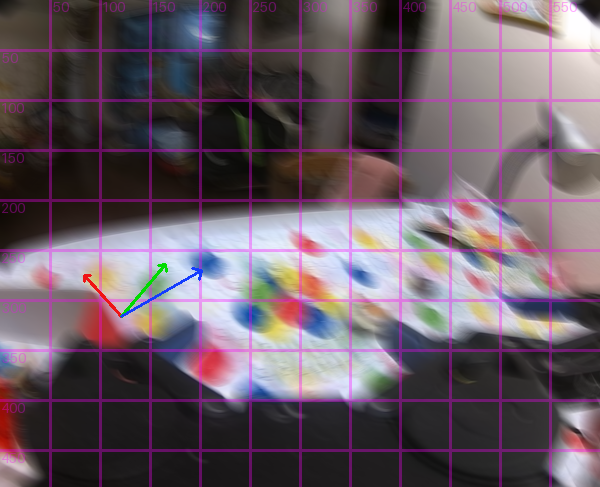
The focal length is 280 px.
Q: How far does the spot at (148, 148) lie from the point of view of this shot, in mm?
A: 2722
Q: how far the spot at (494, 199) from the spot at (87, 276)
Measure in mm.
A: 902
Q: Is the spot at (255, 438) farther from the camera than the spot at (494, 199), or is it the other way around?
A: spot at (494, 199)
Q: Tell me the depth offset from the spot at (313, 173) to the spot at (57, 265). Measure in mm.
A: -466
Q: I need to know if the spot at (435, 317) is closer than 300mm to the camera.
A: No.
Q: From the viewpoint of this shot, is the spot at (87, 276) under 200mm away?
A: No.
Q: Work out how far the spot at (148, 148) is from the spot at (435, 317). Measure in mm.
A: 3271
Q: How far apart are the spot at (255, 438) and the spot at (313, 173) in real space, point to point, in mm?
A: 853
